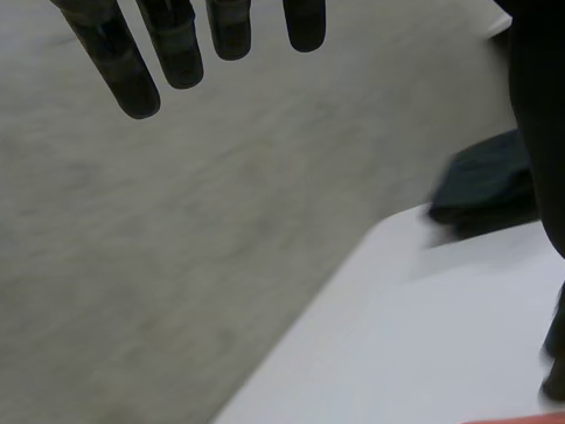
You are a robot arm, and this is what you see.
Between point column 29, row 408 and point column 276, row 242, which is further from where the shot was taken? Return JSON.
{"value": "point column 276, row 242"}
please estimate depth for point column 150, row 158
Measure in millimeters. Return JSON.
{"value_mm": 720}
what is distance of point column 489, row 27 to the camera
Measure in millimeters. Return JSON.
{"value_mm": 1600}
Calculate the distance from point column 29, row 408 to point column 489, row 27. Measure in millimeters. Return JSON.
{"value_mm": 1727}
How far apart are point column 234, row 258 and point column 56, row 266 in real space, point to point (millimeters)? Return JSON.
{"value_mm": 259}
